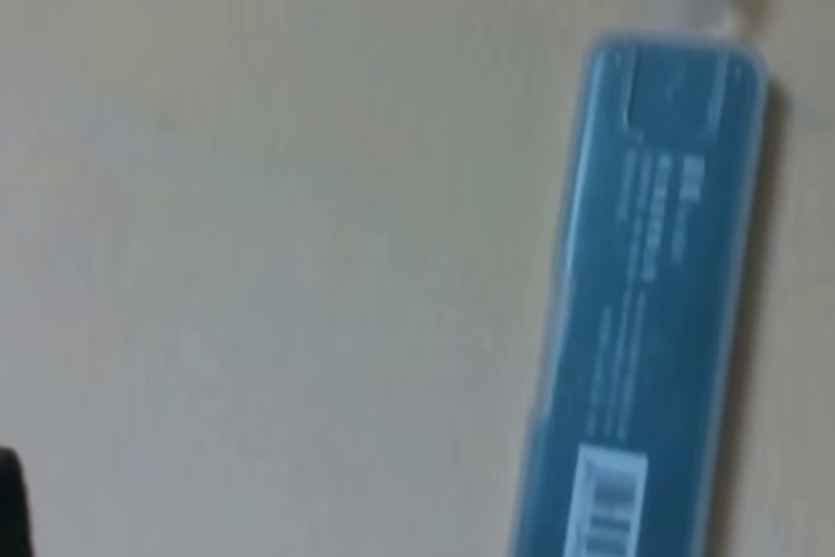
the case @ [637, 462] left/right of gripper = right
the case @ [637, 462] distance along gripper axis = 0.08m
